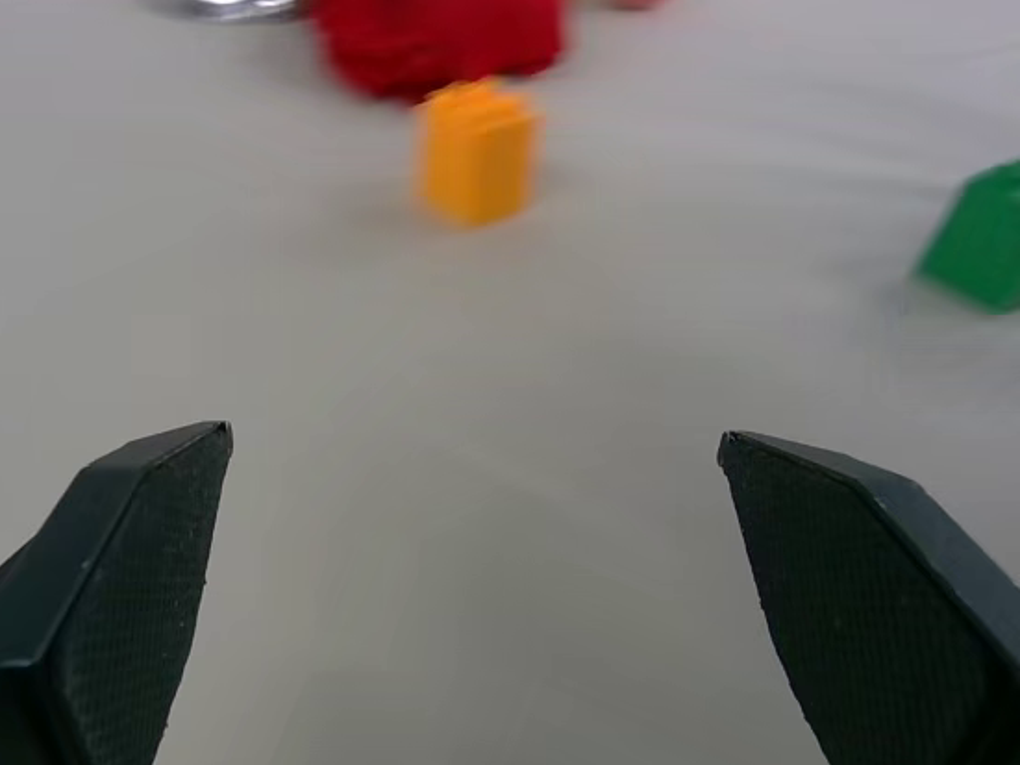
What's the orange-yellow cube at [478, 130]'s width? Approximately 4.1 centimetres.
